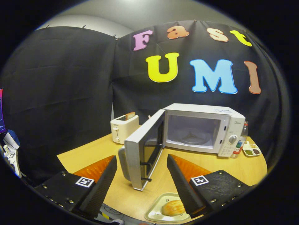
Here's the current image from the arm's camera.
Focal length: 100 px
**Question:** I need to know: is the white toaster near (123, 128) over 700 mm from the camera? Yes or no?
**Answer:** No

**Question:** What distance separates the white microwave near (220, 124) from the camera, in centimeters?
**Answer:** Maybe 37.7 cm.

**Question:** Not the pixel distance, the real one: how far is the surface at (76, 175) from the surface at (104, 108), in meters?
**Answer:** About 1.019 m apart.

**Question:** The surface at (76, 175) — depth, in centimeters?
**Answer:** Roughly 5.9 cm from the viewpoint.

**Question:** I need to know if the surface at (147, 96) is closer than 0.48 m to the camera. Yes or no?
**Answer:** No

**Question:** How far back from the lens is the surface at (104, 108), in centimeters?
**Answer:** Roughly 98.8 cm from the viewpoint.

